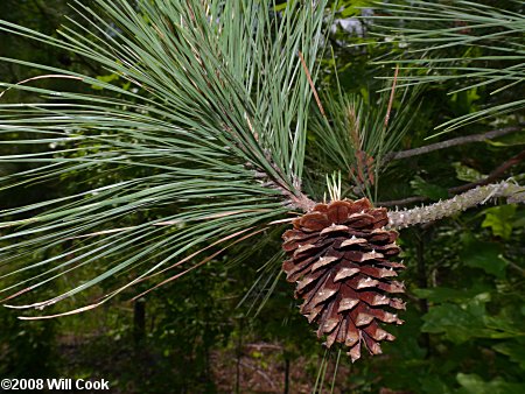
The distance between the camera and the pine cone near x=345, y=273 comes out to 19 inches.
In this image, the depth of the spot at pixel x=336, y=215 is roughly 19 inches.
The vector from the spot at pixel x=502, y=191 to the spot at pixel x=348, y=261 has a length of 5 inches.
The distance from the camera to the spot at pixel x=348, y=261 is 19 inches.
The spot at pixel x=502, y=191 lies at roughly 21 inches from the camera.
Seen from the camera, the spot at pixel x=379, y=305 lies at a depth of 19 inches.
